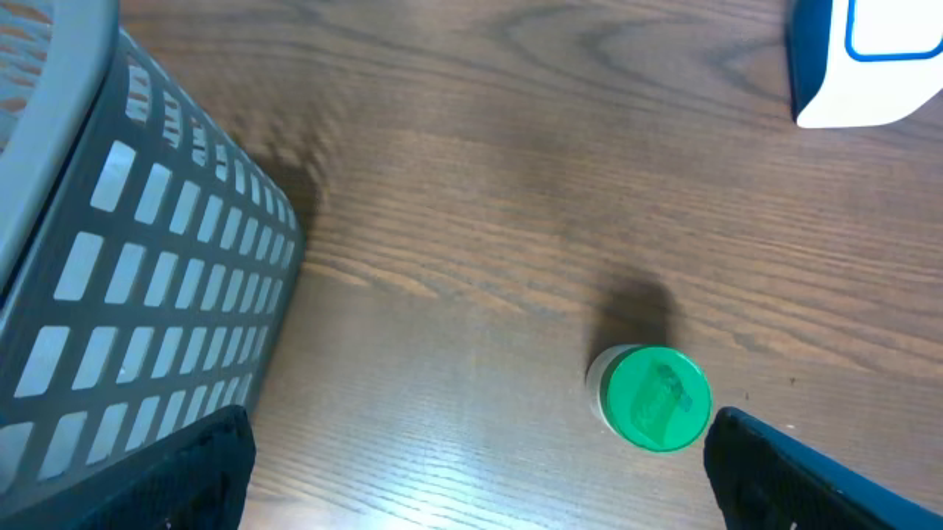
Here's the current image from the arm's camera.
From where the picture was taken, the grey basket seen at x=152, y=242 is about 207 mm away.
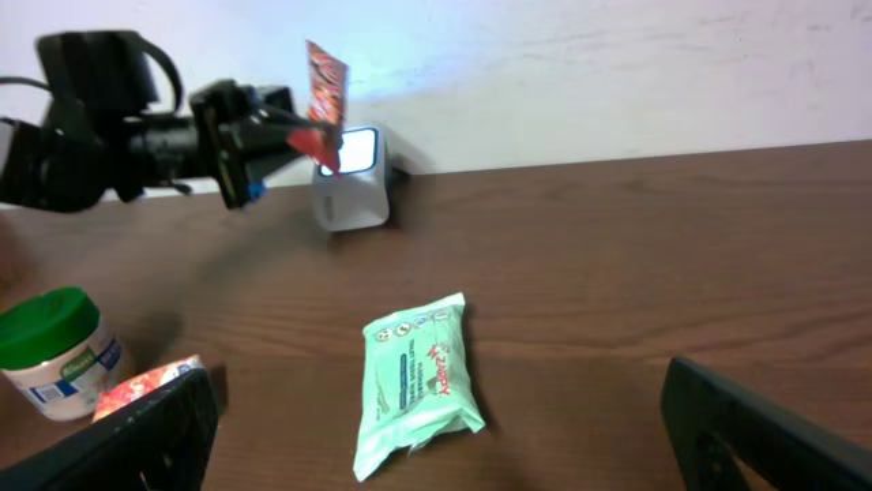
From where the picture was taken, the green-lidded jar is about 314 mm away.
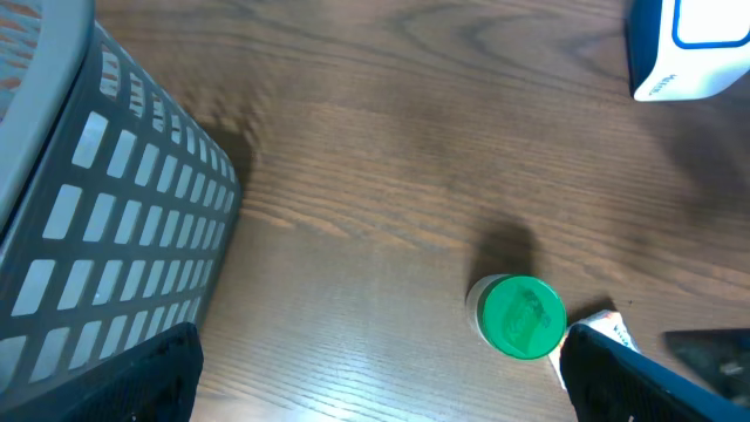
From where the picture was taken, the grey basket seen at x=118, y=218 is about 211 mm away.
